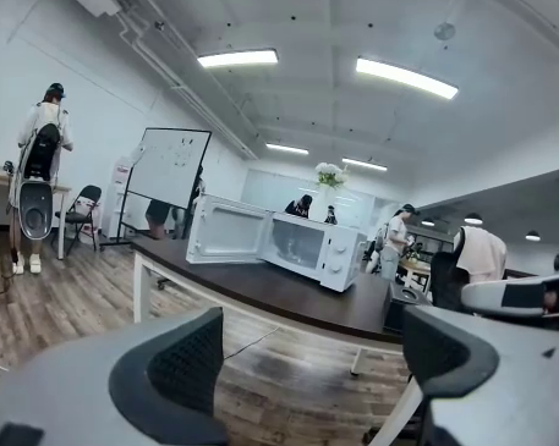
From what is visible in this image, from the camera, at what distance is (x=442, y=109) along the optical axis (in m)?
2.337

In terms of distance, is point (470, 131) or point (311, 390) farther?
point (470, 131)

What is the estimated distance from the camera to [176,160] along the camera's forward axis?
2.085 m

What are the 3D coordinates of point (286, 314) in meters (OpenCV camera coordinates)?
(0.014, 0.252, 0.482)

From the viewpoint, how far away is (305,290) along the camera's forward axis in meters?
0.646

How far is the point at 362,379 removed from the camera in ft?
3.315

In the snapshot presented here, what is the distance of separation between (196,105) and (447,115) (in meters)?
5.173

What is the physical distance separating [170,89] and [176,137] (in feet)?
6.745

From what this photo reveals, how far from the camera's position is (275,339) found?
1456 millimetres

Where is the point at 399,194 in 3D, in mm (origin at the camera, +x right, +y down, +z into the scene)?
(3711, -890, 4945)

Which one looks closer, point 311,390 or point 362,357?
point 311,390

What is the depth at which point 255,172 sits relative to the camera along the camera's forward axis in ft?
20.458

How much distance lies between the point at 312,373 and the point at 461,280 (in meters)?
1.125

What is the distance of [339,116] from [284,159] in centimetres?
236.7

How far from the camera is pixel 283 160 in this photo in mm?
5976

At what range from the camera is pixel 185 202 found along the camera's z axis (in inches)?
79.62

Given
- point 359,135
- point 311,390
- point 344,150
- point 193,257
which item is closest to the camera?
point 193,257

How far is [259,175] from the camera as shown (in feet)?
20.287

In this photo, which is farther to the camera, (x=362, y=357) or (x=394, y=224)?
(x=394, y=224)

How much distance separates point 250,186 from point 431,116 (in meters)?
5.544

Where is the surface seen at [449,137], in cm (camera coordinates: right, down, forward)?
(381.4, -202.0, 288.4)

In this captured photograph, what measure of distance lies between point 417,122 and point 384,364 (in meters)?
4.552

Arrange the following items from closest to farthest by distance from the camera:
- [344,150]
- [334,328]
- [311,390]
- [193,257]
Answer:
[334,328]
[193,257]
[311,390]
[344,150]
